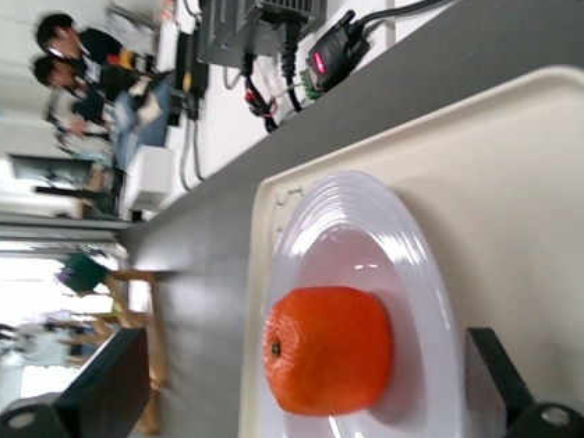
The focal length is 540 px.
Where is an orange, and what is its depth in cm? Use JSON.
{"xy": [329, 334], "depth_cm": 26.6}
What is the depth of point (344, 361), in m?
0.27
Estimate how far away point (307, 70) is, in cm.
44.1
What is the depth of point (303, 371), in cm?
26.1
